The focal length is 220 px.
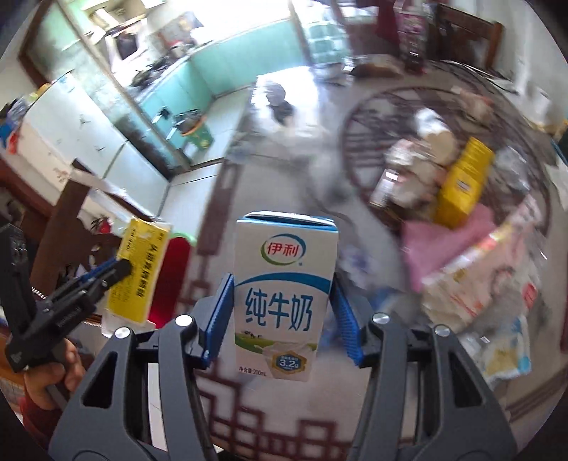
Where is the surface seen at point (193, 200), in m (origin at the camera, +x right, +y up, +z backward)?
(-0.681, 0.165, -1.561)

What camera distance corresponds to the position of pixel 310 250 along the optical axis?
0.100 m

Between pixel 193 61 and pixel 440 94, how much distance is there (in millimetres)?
2778

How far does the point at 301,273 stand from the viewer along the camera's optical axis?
100mm

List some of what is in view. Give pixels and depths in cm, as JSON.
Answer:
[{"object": "milk carton", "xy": [284, 294], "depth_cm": 10.2}]

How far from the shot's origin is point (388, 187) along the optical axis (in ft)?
0.690

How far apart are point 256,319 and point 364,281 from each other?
0.157 m

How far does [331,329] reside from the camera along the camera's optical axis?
209mm

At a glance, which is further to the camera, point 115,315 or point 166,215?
point 166,215

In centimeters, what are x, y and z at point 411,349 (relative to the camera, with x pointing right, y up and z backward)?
(4.7, -4.7, -5.9)

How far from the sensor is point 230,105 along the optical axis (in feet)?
7.291

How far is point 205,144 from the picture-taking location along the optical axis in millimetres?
1832

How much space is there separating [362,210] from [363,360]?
22.7cm

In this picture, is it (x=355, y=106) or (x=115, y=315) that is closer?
(x=115, y=315)

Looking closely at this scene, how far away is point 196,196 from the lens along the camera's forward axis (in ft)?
5.160

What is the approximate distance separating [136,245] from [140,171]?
5.504 feet

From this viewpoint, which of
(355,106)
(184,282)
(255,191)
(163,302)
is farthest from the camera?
(163,302)

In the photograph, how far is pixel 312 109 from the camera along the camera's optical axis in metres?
0.409
